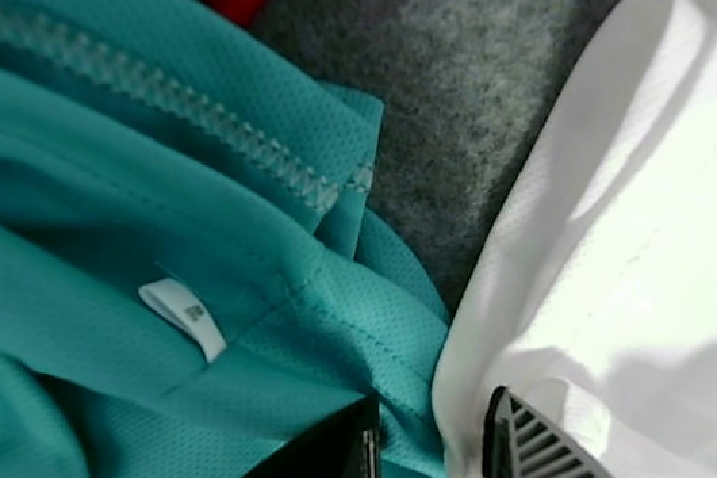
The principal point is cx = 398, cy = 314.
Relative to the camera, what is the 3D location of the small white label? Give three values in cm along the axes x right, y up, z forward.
-4.2, 0.3, 10.9
